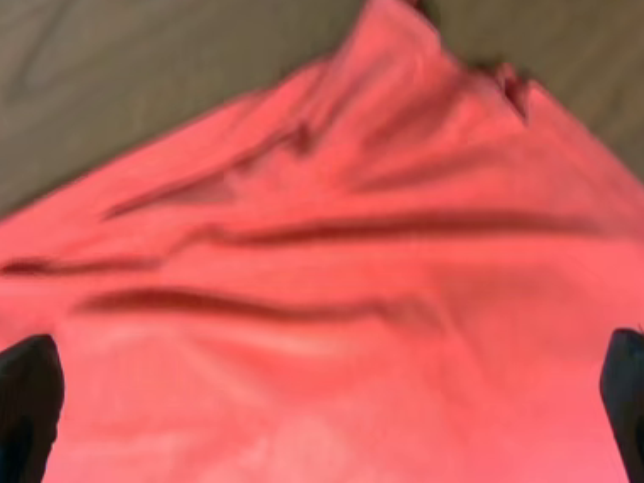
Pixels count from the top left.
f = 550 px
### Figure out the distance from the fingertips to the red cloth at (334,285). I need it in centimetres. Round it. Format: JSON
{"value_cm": 28}

